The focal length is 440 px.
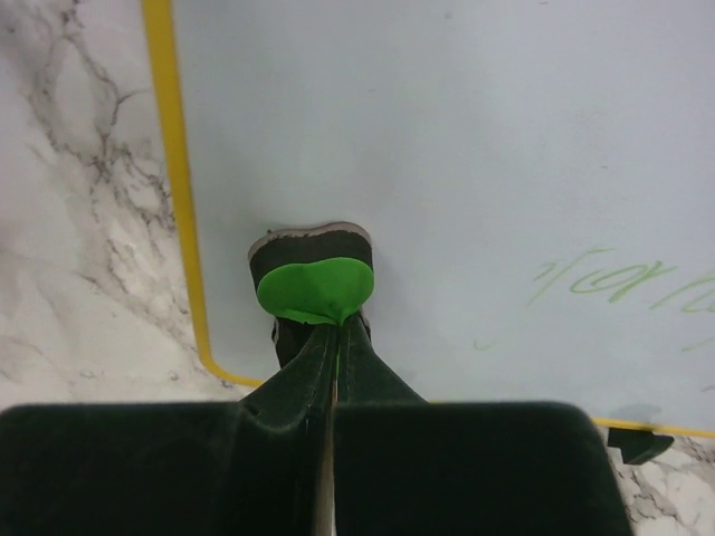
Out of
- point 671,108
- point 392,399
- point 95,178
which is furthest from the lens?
point 95,178

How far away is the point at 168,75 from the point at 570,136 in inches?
3.94

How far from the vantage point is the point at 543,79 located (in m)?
0.10

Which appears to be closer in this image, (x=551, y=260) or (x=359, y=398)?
(x=359, y=398)

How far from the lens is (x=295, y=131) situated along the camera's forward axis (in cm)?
11.2

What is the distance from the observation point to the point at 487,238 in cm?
14.1

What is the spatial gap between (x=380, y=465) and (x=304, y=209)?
0.351ft

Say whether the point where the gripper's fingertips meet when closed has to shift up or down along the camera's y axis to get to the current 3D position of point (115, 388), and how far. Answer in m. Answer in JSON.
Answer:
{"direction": "down", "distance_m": 0.044}

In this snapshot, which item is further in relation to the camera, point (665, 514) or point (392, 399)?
point (665, 514)

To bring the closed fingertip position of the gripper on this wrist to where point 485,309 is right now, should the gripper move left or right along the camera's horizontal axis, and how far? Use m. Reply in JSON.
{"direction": "right", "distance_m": 0.055}

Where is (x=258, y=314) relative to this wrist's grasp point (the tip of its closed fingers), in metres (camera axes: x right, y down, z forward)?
(-0.034, -0.002, 0.023)

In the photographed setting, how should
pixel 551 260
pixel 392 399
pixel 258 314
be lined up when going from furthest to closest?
pixel 258 314 → pixel 551 260 → pixel 392 399

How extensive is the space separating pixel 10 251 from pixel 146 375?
94 mm

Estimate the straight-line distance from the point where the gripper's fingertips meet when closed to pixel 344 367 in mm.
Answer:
49

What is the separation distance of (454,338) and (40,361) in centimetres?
21.3

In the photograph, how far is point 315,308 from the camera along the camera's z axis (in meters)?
0.13

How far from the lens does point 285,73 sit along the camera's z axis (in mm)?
100

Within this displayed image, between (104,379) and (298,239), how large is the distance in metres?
0.17

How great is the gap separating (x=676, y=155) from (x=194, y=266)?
150mm

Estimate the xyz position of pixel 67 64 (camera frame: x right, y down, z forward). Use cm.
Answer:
(-15.1, -10.6, 22.3)

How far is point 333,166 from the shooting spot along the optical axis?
12.0cm

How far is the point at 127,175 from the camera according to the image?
0.23m

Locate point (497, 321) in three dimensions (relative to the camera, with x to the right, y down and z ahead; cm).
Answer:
(5.5, 2.0, 17.7)

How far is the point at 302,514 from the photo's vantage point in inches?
2.56

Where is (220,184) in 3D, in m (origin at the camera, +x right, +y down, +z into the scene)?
(-0.040, -0.024, 0.125)

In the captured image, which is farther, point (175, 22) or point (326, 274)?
point (326, 274)

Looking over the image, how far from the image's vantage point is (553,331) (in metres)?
0.18
